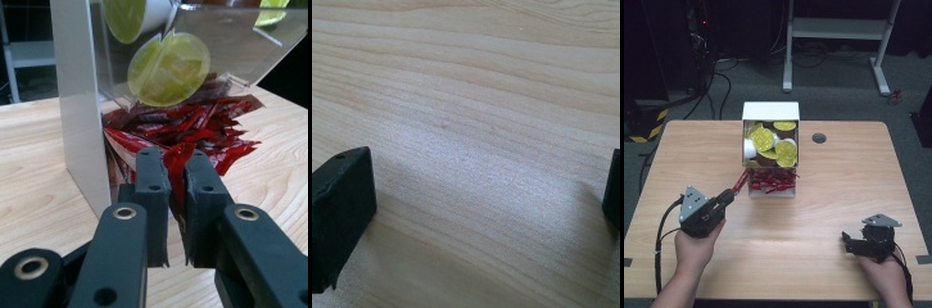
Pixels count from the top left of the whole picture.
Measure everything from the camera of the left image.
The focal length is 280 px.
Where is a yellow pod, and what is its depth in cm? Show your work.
Position in the image: (168, 68)
Opposite edges: (138, 99), (198, 39)
Span in pixels = sqrt((198 - 138)^2 + (99 - 39)^2) = 85 px
True span ≈ 5.3 cm
Distance = focal length * true span / span in pixels = 280 * 5.3 / 85 = 17.5 cm
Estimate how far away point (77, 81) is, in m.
0.229
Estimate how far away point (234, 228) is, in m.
0.067
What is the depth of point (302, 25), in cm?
17.7
